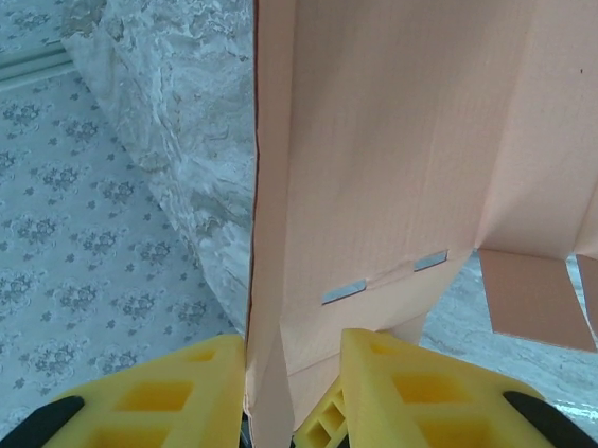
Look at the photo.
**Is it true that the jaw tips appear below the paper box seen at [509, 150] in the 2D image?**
Yes.

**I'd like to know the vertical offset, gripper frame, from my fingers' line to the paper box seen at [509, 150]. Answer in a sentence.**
Aligning the fingers with the paper box, as seen in the wrist camera, takes a vertical move of 1.9 cm up.

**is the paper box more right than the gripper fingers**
Yes.

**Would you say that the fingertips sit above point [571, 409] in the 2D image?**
Yes.

